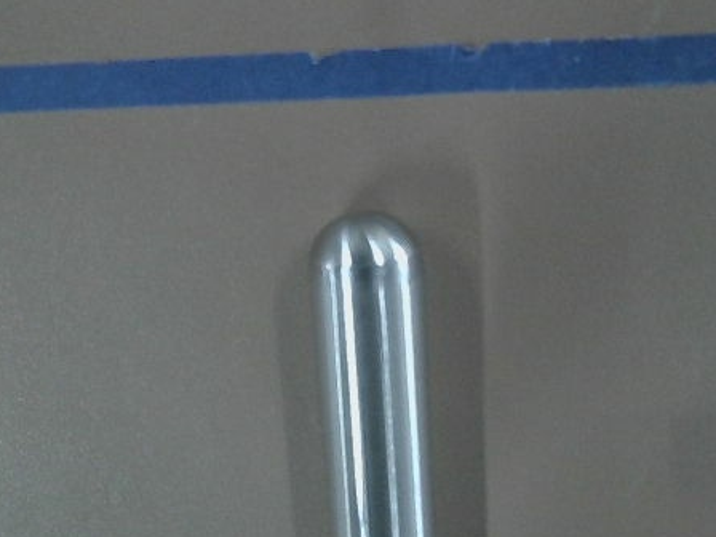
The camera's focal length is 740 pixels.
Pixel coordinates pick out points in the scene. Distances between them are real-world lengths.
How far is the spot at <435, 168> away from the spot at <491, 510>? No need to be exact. 3 inches
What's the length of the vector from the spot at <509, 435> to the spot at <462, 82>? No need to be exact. 3 inches
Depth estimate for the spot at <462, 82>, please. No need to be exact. 6 inches
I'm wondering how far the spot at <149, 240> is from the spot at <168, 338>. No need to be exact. 1 inch
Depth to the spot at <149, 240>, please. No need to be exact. 7 inches
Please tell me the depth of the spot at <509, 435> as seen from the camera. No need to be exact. 7 inches
